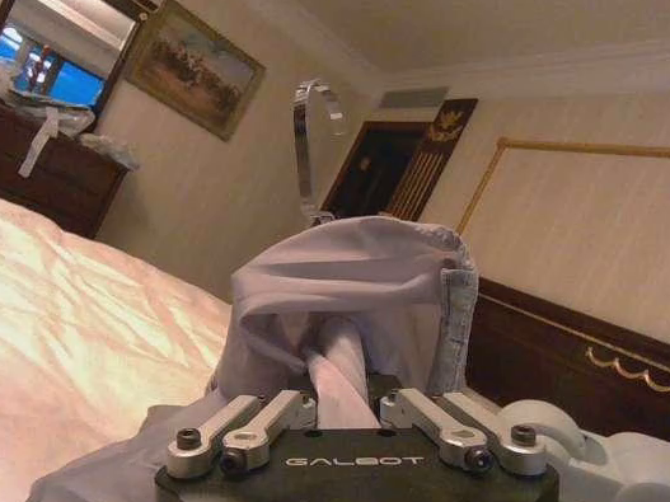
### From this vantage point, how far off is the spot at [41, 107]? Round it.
2.7 meters

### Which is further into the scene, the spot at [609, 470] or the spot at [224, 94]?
the spot at [224, 94]

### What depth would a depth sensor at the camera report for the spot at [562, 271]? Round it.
2.3 meters

